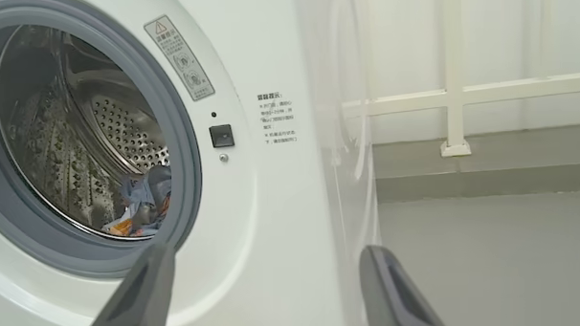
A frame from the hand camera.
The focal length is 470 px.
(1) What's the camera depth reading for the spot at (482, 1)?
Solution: Approx. 1107 mm
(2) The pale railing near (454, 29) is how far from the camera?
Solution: Approx. 1096 mm
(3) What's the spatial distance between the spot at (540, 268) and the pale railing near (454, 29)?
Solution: Approx. 549 mm
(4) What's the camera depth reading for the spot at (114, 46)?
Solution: Approx. 422 mm
